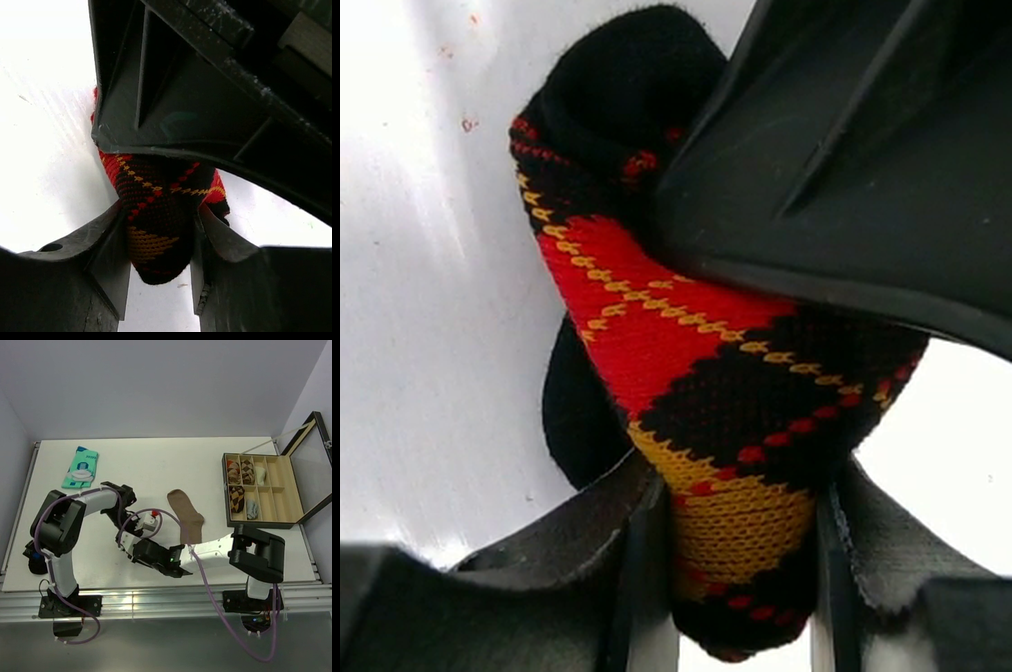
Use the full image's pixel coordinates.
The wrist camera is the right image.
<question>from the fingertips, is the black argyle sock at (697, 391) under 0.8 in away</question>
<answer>nope</answer>
